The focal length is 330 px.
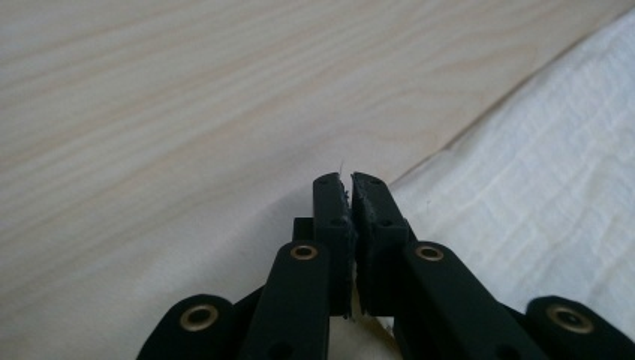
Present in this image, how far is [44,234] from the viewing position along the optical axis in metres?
0.11

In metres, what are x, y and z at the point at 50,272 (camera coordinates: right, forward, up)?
(-0.085, 0.102, -0.029)

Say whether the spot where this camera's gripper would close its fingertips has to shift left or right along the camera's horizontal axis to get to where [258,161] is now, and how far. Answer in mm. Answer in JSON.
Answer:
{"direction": "left", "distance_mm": 33}

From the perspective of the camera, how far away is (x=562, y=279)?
0.12m

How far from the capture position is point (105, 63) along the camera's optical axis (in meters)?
0.14

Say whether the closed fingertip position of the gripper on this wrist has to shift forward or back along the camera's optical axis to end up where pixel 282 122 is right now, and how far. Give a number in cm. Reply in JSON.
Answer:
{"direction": "forward", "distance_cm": 2.4}

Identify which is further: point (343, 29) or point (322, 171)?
point (343, 29)

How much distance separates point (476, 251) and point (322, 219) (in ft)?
0.23

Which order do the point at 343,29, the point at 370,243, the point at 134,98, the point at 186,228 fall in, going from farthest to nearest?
1. the point at 343,29
2. the point at 134,98
3. the point at 186,228
4. the point at 370,243

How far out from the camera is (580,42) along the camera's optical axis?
0.18 metres

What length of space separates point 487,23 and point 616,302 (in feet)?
0.49

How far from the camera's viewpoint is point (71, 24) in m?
0.15

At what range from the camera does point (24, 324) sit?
9.5 cm

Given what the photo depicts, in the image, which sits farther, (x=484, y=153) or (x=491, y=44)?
(x=491, y=44)

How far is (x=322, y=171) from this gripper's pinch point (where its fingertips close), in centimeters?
1.9

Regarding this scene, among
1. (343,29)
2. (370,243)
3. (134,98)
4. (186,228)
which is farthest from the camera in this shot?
(343,29)

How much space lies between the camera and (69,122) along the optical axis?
5.06 inches

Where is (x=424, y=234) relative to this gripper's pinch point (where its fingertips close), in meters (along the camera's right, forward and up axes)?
(0.030, 0.005, -0.012)

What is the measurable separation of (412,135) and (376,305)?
0.08 metres

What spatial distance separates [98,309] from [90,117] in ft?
0.25

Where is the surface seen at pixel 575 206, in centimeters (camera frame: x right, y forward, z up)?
(10.4, 13.0, -1.0)

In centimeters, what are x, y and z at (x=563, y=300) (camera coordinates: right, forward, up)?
(4.6, 6.0, -2.2)

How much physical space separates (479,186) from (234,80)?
0.12 metres

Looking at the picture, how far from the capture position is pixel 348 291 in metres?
0.08

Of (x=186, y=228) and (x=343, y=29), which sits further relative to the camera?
(x=343, y=29)

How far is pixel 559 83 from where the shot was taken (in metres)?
0.17

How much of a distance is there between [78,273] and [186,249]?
0.109 feet
